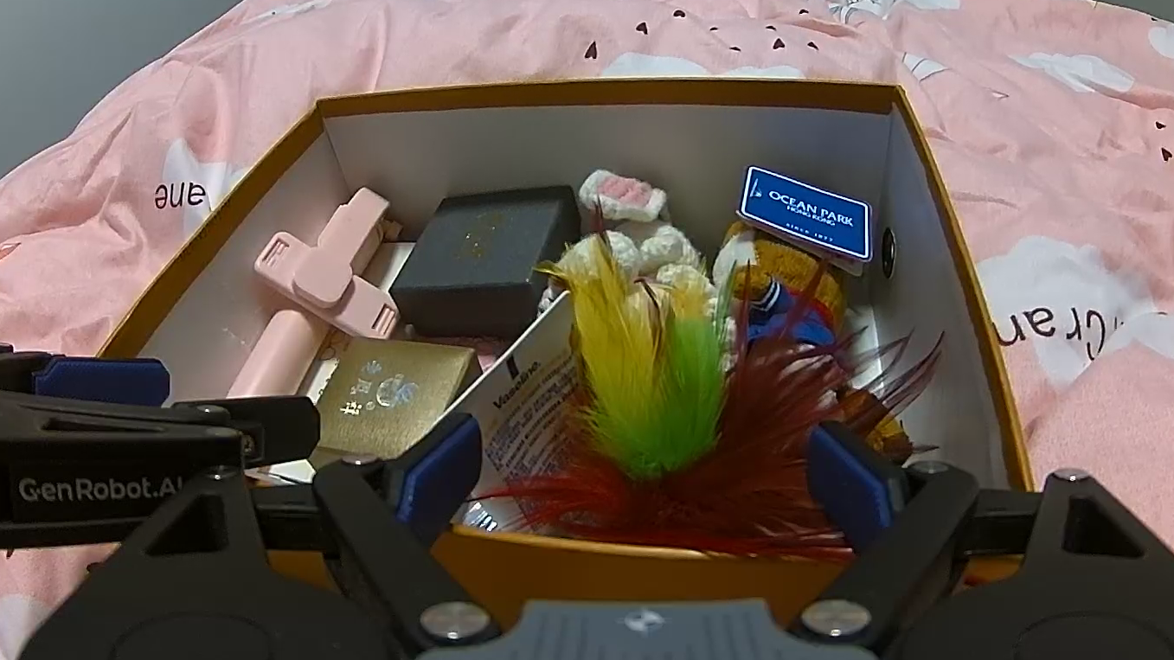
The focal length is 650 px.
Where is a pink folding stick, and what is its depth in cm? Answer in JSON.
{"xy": [313, 294], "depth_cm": 27.3}
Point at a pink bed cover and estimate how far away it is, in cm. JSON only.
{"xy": [1135, 389], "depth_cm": 18.7}
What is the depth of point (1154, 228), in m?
0.333
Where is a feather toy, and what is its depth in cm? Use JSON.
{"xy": [668, 398], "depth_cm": 15.2}
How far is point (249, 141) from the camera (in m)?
0.395
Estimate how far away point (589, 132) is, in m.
0.317
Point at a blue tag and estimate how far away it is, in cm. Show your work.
Position in the image: (806, 216)
Edges: (743, 193), (871, 236)
Size in pixels = √((871 − 743)² + (236 − 193)²) = 135 px
Physical size ≈ 6.2 cm
Depth = focal length × physical size / size in pixels = 650 × 6.2 / 135 = 29.9 cm
